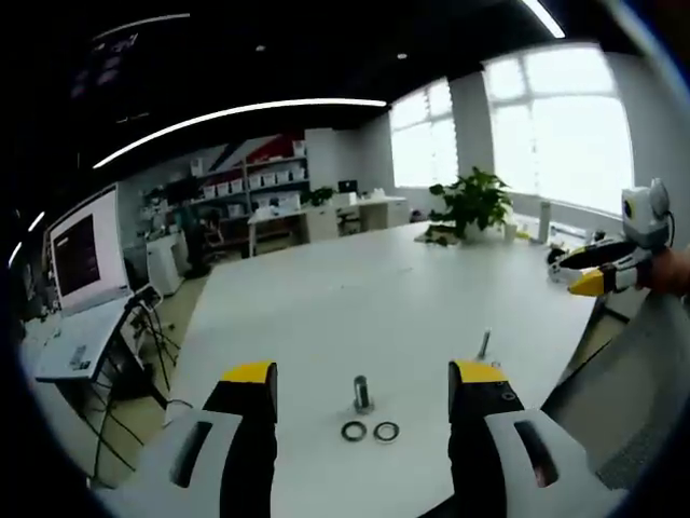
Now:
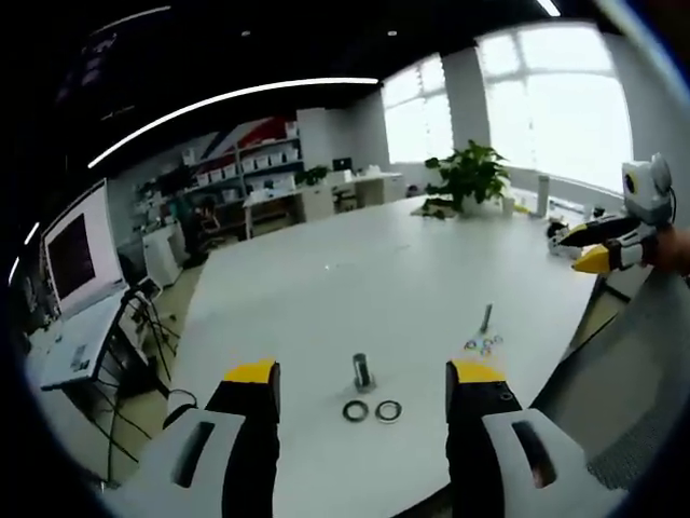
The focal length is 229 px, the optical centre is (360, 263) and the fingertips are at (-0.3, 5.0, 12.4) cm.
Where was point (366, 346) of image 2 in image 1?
[366, 368]
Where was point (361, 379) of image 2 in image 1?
[361, 401]
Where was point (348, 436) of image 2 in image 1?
[346, 455]
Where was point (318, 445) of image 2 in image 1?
[316, 462]
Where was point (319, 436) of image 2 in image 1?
[318, 454]
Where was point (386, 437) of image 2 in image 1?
[384, 457]
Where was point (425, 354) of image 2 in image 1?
[424, 375]
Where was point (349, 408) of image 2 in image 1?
[348, 428]
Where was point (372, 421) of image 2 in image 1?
[370, 441]
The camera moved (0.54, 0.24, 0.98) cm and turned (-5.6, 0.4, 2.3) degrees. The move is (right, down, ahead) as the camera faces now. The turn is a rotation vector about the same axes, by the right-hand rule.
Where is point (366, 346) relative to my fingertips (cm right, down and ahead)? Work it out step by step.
In image 1: (366, 368)
Lens distortion: small
With the camera's turn undone = (366, 368) rotated by (5.6, -0.4, -2.3) degrees = (368, 342)
Shift in y = 342 - 346 = -4 px, too small to triangulate
Estimated depth ~ 37.4 cm
Right of the camera ~ 1.0 cm
Down from the camera ~ 14.2 cm
Offset = (right, down, depth) - fingertips = (1.0, 14.2, 37.4) - (-0.3, 5.0, 12.4) = (1.3, 9.2, 25.0) cm
Is that point where the fingertips would close? no
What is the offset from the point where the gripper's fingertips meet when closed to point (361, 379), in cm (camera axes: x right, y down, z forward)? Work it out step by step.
In image 1: (361, 401)
Lens distortion: too large to triangulate
Estimated depth ~ 28.4 cm
Right of the camera ~ 0.2 cm
Down from the camera ~ 15.7 cm
Offset = (right, down, depth) - fingertips = (0.2, 15.7, 28.4) - (-0.3, 5.0, 12.4) = (0.5, 10.7, 16.0) cm
Is that point where the fingertips would close? no
